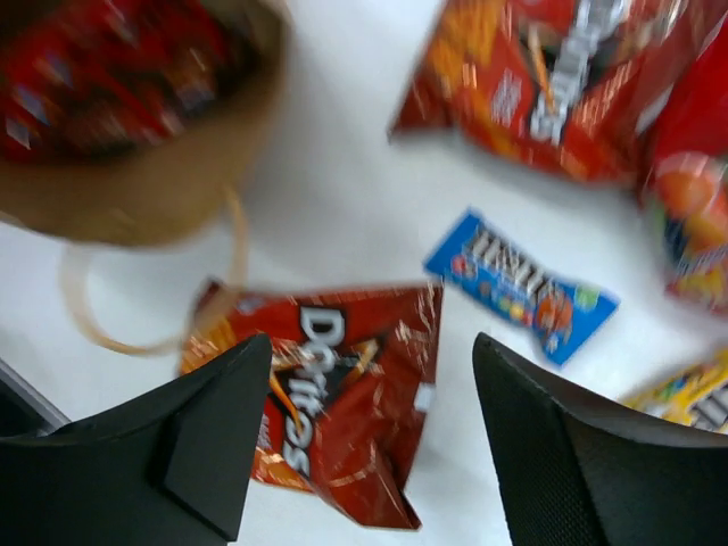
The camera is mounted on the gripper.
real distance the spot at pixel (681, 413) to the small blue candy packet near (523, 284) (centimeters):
13.6
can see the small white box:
no
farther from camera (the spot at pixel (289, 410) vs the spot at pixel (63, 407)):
spot at pixel (63, 407)
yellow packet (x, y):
(683, 398)
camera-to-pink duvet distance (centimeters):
no pink duvet in view
